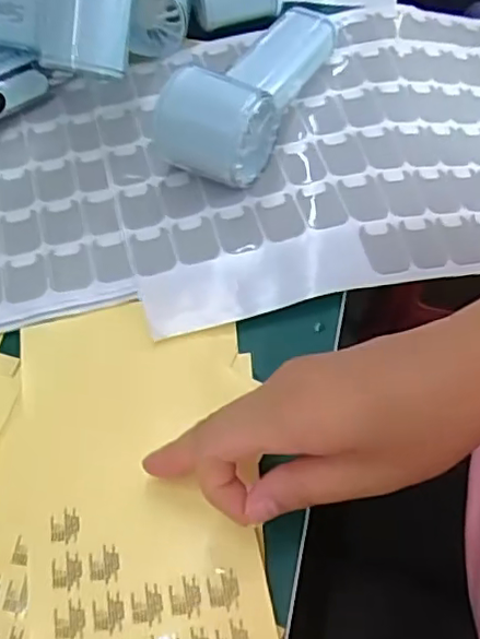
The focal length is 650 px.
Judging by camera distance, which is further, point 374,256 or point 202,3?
point 202,3

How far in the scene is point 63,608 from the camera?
0.277m

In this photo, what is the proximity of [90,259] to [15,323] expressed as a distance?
2.27 inches

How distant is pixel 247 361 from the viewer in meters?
0.353

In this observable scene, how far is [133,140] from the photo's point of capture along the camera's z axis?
441 mm

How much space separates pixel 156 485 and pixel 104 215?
17.8 cm

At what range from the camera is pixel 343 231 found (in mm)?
387

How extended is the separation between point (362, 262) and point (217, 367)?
0.346ft

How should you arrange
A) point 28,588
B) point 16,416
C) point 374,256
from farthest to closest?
point 374,256 > point 16,416 > point 28,588

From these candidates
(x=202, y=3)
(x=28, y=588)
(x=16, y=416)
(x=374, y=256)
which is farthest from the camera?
(x=202, y=3)

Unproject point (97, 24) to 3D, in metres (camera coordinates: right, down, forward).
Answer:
(-0.088, -0.182, 0.416)

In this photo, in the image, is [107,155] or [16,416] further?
[107,155]

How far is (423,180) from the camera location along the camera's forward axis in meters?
0.421

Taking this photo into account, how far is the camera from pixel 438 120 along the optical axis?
46.0cm

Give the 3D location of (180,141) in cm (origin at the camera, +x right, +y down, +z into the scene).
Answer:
(-3.6, -10.6, 40.1)

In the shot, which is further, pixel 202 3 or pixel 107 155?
pixel 202 3

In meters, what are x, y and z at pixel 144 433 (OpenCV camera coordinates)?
(-0.048, 0.058, 0.329)

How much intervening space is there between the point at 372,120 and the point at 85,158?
0.623 ft

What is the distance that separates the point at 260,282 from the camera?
0.370m

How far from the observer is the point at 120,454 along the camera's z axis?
1.057 ft

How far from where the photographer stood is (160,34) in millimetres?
479

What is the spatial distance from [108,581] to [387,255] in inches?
9.31

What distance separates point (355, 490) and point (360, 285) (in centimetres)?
15.3
